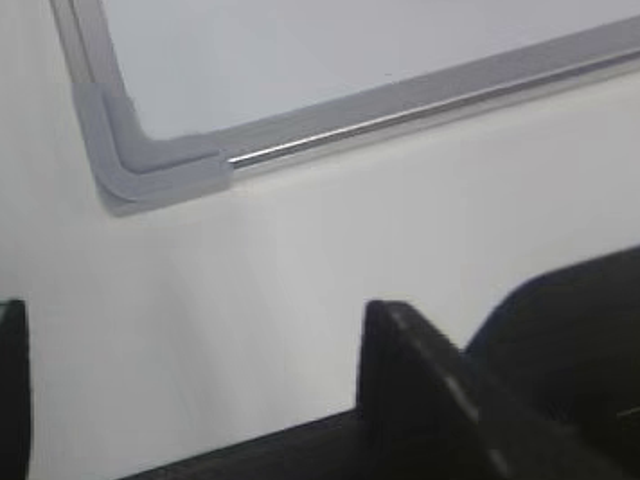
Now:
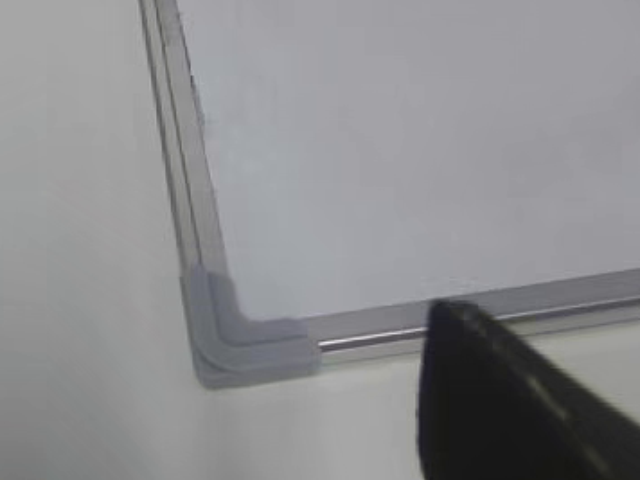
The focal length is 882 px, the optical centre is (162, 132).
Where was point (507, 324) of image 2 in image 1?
[427, 113]
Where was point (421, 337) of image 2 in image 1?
[337, 139]
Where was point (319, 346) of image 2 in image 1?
[230, 162]
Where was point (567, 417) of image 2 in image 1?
on the gripper
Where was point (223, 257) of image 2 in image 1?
[118, 74]
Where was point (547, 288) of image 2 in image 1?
[468, 69]
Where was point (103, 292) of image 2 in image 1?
out of view
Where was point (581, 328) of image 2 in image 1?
[503, 107]
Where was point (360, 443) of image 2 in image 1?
[279, 257]
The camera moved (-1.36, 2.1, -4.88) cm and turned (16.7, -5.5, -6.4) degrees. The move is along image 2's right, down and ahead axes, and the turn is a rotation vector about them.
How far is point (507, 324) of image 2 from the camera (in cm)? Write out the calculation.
Match in image 1: (427, 113)
Lens distortion: small
Corrected for the turn = (427, 113) rotated by (-16.7, 5.5, 6.4) degrees = (522, 418)
Disparity in y = 418 - 324 = 94 px
Pixels from centre = 418 - 132 = 286 px
Depth = (focal length · move down - pixels from centre · move ahead) / disparity = (882 · 2.1 - 286 · (-4.88)) / 94 = (1852.2 - (-1395.68)) / 94 = 3247.88 / 94 = 34.6 cm
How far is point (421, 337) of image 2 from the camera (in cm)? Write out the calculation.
Match in image 1: (337, 139)
Lens distortion: small
Corrected for the turn = (337, 139) rotated by (-16.7, 5.5, 6.4) degrees = (422, 434)
Disparity in y = 434 - 337 = 97 px
Pixels from centre = 434 - 132 = 302 px
Depth = (focal length · move down - pixels from centre · move ahead) / disparity = (882 · 2.1 - 302 · (-4.88)) / 97 = (1852.2 - (-1473.76)) / 97 = 3325.96 / 97 = 34.3 cm
